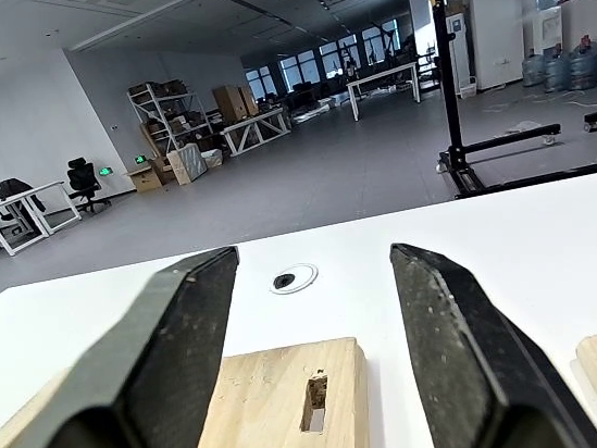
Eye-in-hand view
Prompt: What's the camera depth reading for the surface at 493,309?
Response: 6.0 centimeters

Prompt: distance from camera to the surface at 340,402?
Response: 18.0 centimeters

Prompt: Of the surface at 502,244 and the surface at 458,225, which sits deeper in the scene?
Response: the surface at 458,225

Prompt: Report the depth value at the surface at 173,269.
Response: 7.4 centimeters

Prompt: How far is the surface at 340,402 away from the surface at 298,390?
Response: 2.8 centimeters

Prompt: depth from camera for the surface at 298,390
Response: 19.6 centimeters

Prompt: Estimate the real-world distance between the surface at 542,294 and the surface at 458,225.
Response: 12.9 centimeters

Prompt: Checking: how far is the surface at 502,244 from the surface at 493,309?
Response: 28.8 centimeters

